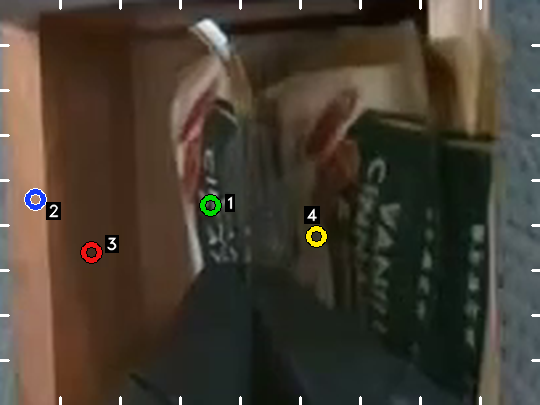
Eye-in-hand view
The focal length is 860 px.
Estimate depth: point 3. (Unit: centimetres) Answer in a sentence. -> The depth at point 3 is 15.3 cm.
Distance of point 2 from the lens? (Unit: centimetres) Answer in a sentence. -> From where the picture was taken, point 2 is about 14.1 cm away.
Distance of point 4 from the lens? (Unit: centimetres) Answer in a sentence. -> From the lens, point 4 is about 11.9 cm away.
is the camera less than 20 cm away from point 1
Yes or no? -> Yes
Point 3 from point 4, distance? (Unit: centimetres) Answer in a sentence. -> The distance of point 3 from point 4 is about 5.1 cm.
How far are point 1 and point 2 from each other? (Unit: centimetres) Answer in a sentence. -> Point 1 and point 2 sit about 4.0 cm from each other.
